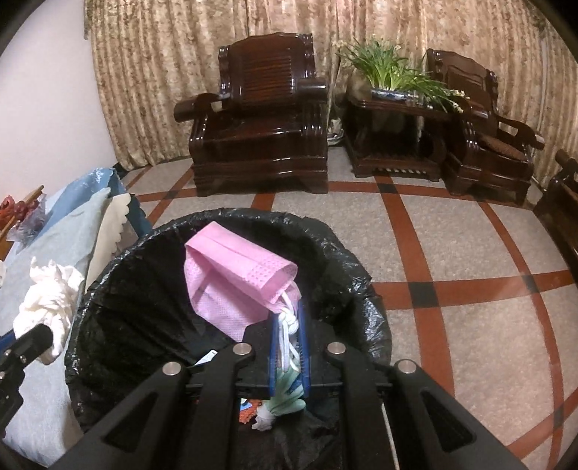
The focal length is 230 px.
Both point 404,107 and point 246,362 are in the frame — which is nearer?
point 246,362

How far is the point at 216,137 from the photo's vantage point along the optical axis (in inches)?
45.23

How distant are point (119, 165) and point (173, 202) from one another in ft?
5.01

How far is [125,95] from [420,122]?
2.80 m

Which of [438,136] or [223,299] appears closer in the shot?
[223,299]

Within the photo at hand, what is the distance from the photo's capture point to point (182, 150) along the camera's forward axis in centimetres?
203.2

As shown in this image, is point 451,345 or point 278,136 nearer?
point 451,345

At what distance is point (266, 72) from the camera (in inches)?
53.52

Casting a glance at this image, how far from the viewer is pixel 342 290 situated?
0.20m

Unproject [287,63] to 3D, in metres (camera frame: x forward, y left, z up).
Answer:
(1.315, 0.007, 1.237)

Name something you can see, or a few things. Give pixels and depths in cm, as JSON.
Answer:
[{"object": "pink face mask", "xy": [235, 282], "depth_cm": 11.0}, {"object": "plant", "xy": [395, 87], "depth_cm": 106.4}]

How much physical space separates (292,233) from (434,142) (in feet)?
4.85

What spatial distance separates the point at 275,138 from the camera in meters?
1.10

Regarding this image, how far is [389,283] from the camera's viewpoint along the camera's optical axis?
30.65 inches

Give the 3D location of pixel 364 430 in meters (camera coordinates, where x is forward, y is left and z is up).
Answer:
(0.038, -0.018, -0.047)

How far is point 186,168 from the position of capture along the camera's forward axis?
1805mm

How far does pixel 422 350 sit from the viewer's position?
22.25 inches

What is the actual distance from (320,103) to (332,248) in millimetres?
991
